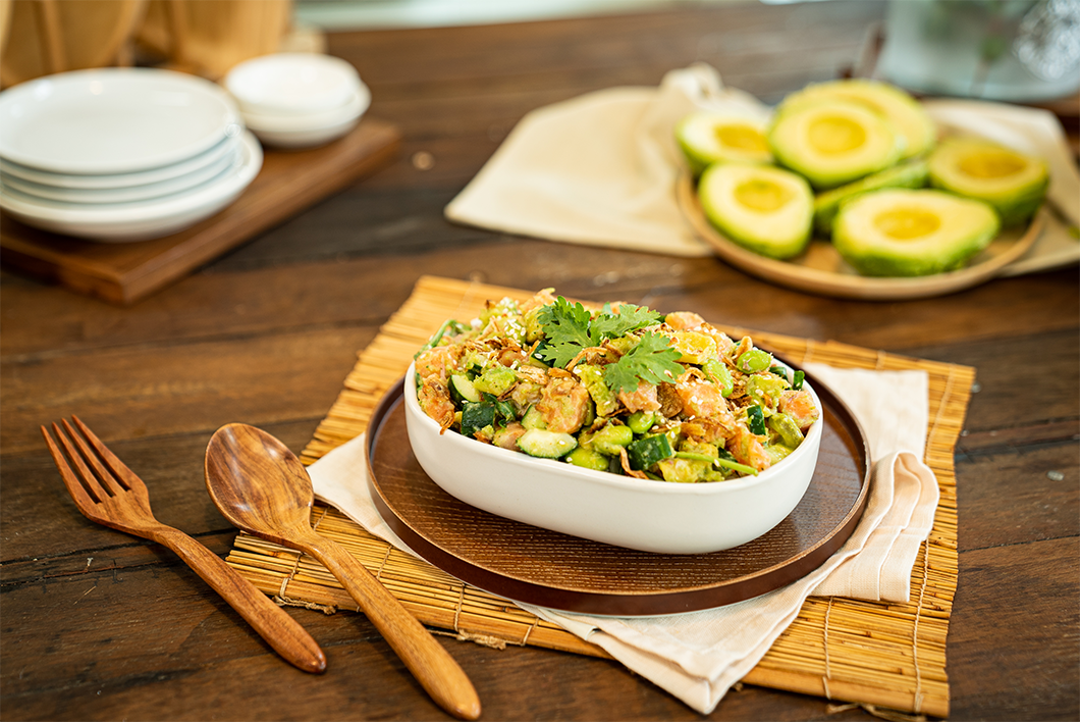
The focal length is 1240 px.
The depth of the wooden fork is 61.5 centimeters.
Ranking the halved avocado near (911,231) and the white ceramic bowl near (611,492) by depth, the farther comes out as the halved avocado.
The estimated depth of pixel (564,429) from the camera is 55.8 centimeters.
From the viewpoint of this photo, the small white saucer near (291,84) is 98.7 centimeters away.
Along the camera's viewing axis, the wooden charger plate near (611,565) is 56.9 centimeters out.
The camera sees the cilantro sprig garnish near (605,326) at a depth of 58.7 centimeters.
